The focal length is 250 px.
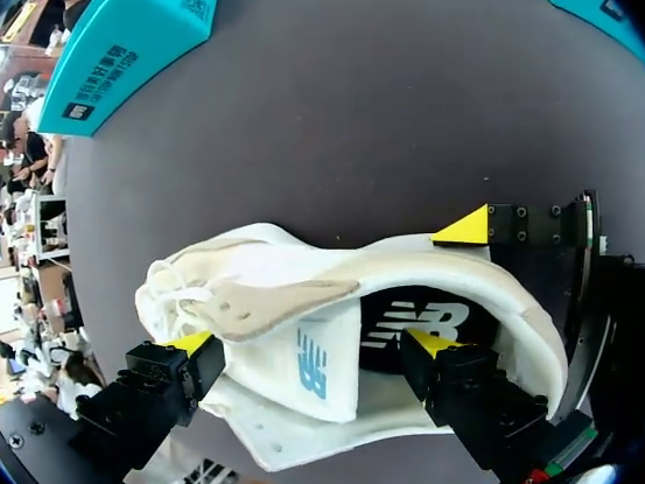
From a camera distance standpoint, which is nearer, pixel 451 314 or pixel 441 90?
pixel 451 314

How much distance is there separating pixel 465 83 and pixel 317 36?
12.7cm

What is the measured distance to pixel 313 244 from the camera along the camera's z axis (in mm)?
180

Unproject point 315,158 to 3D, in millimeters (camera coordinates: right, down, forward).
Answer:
(-5, -61, 172)

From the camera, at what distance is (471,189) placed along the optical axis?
5.59 inches

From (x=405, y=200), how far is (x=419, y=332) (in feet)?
0.295

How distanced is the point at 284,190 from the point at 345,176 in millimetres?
48

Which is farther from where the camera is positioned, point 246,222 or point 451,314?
point 246,222

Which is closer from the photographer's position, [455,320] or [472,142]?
[455,320]

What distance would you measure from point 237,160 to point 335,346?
17.0cm

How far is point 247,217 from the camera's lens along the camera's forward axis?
0.636ft

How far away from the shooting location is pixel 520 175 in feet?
0.421

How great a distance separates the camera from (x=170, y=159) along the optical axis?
217 millimetres

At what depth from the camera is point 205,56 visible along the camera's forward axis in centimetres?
19.2

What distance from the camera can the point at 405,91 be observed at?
14.6 cm

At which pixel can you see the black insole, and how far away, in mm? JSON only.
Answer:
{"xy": [420, 321], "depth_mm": 123}

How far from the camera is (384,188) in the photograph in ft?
0.526

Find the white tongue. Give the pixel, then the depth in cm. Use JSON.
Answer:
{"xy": [321, 362], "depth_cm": 8.5}

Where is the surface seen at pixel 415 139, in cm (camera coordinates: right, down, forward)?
(6.4, -6.9, 14.9)
